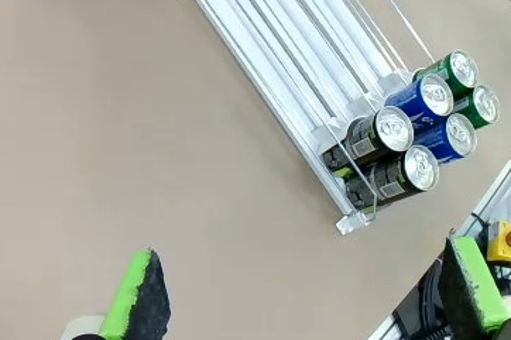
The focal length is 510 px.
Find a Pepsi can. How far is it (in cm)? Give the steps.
Pixel: (427, 99)
Edge pixels: (411, 84), (436, 125)
Apparent span = sqrt((436 - 411)^2 + (125 - 84)^2) = 48 px
Physical span ≈ 5.5 cm
Depth = focal length * physical span / apparent span = 510 * 5.5 / 48 = 58.4 cm
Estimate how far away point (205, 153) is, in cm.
56.9
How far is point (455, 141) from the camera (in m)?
0.557
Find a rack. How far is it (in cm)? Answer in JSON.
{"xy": [301, 34], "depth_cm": 68.3}
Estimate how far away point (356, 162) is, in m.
0.577
